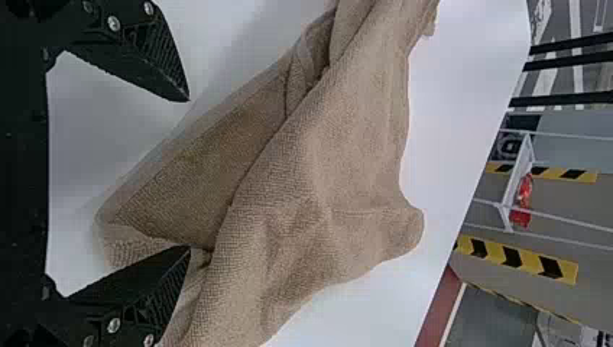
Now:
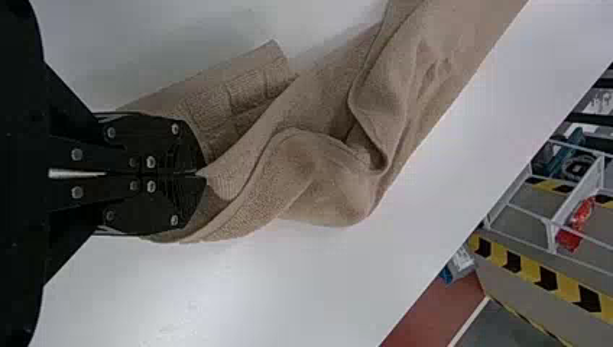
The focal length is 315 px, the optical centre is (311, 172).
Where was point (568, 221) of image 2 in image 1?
[516, 200]
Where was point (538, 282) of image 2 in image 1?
[505, 262]
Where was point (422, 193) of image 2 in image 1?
[382, 268]
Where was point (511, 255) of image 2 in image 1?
[475, 242]
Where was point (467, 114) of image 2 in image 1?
[408, 174]
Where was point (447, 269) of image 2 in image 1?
hidden
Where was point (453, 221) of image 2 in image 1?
[419, 279]
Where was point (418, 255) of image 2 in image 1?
[393, 328]
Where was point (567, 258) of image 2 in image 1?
[523, 233]
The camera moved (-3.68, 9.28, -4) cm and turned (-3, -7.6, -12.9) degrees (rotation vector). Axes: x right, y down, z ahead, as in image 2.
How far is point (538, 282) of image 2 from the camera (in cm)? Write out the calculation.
In image 1: (505, 262)
Lens distortion: small
With the camera's turn undone = (505, 262) rotated by (3, 7.6, 12.9) degrees = (537, 301)
Parallax in y = 301 - 282 = 19 px
Pixels from centre = 301 - 172 = 129 px
Depth = (focal length * move down - pixels from centre * move ahead) / parallax = (315 * 9.28 - 129 * (-4)) / 19 = (2923.2 - (-516)) / 19 = 3439.2 / 19 = 181.0 cm
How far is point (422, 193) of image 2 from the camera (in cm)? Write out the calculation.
In image 1: (382, 268)
Lens distortion: small
With the camera's turn undone = (382, 268) rotated by (3, 7.6, 12.9) degrees = (403, 272)
Parallax in y = 272 - 193 = 79 px
Pixels from centre = 272 - 172 = 100 px
Depth = (focal length * move down - pixels from centre * move ahead) / parallax = (315 * 9.28 - 100 * (-4)) / 79 = (2923.2 - (-400)) / 79 = 3323.2 / 79 = 42.1 cm
